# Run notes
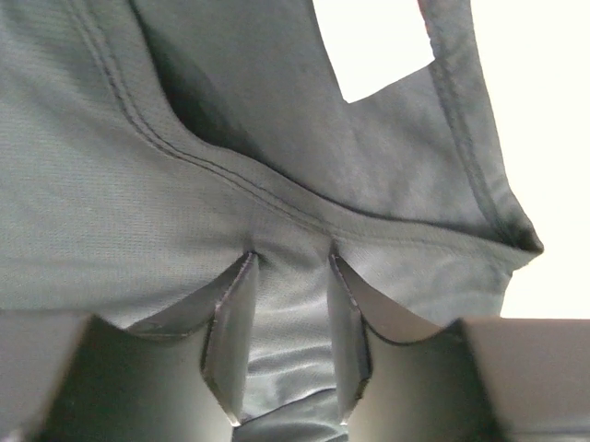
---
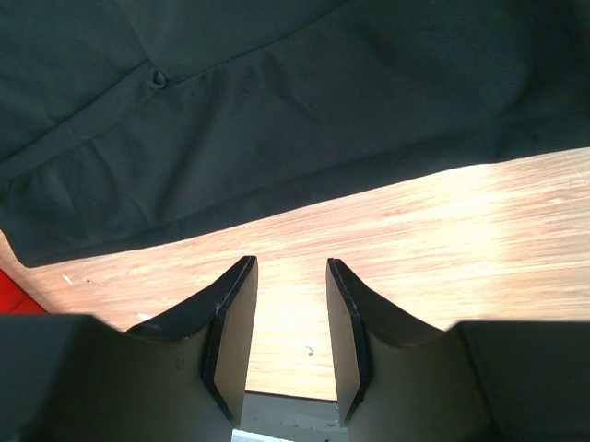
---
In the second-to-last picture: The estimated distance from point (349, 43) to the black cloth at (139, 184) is 76 millimetres.
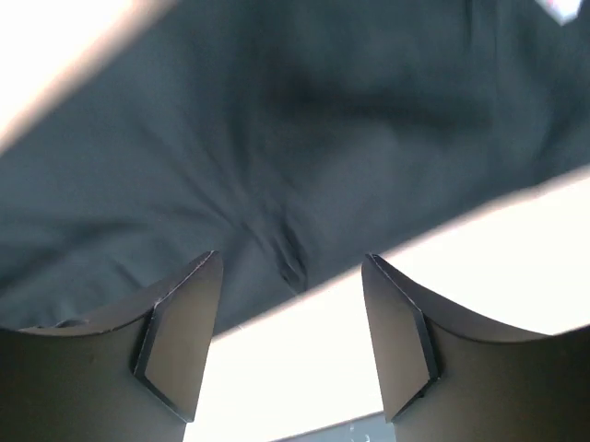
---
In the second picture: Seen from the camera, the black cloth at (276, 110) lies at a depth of 204 millimetres.
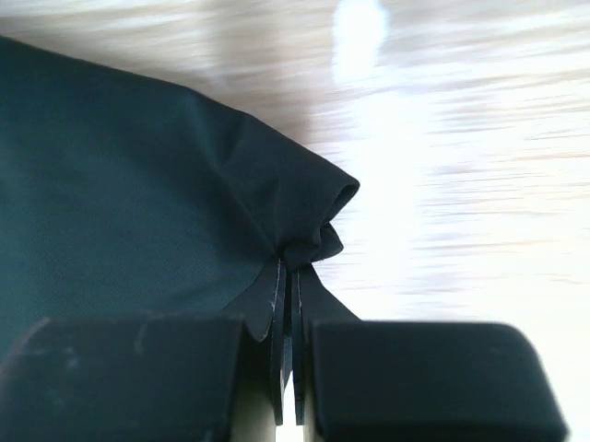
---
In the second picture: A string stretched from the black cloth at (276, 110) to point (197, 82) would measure 52 millimetres.
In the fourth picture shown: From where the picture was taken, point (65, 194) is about 163 millimetres away.
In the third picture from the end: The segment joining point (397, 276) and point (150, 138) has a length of 198 millimetres.
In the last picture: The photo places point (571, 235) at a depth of 179 millimetres.
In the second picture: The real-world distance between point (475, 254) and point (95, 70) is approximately 271 millimetres.
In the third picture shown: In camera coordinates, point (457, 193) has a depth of 211 millimetres.
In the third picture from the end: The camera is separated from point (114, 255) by 383 millimetres.
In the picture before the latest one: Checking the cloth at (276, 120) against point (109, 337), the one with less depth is point (109, 337).
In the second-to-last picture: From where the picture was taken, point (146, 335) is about 78 millimetres away.
